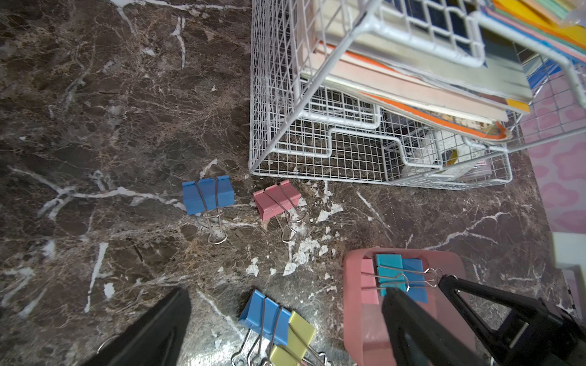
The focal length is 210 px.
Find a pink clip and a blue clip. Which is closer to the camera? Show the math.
Pink clip: pixel (276, 199), depth: about 23.9 cm
Blue clip: pixel (207, 195), depth: about 21.5 cm
Comparison: 21.5 < 23.9
Closer: blue clip
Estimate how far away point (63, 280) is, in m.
0.18
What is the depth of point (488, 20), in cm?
9.9
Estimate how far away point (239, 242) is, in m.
0.23
